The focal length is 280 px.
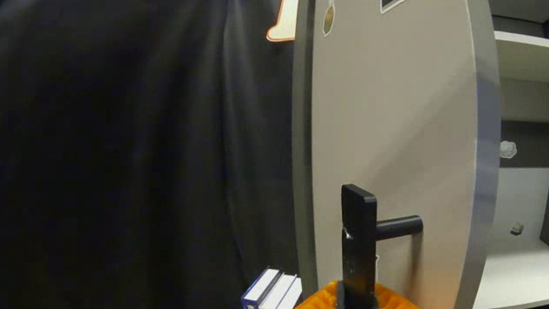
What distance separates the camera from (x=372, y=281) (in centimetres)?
10.1

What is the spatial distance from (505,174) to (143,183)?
2.676 feet

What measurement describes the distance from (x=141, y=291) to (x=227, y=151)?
20.52 inches

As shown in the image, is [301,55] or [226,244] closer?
[301,55]

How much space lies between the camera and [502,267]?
14.21 inches

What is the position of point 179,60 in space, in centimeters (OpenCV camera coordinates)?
(-28.0, -28.7, 70.2)

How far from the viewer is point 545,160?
38.5 cm

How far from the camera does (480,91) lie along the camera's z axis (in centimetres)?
7.6

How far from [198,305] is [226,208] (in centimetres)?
35.6

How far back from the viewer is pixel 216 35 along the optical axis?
2.680 feet

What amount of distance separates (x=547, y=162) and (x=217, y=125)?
0.895 metres

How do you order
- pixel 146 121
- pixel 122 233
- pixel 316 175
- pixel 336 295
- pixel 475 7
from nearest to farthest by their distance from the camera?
pixel 475 7 → pixel 336 295 → pixel 316 175 → pixel 122 233 → pixel 146 121

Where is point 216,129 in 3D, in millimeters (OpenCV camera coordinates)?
(-181, -84, 837)

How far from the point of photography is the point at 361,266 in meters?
0.104

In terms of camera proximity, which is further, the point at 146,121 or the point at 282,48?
the point at 282,48

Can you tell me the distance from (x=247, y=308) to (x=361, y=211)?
20.83 inches

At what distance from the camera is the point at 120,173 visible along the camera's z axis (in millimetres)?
541

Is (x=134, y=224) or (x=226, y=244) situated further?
(x=226, y=244)

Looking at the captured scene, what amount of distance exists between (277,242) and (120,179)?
504 millimetres

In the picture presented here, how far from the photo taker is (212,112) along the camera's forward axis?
0.822m

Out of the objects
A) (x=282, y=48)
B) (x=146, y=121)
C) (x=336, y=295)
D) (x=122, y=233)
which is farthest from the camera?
(x=282, y=48)

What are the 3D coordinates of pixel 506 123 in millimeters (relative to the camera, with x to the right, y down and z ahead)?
(472, -81, 426)

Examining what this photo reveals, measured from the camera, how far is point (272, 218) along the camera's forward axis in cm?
81.1
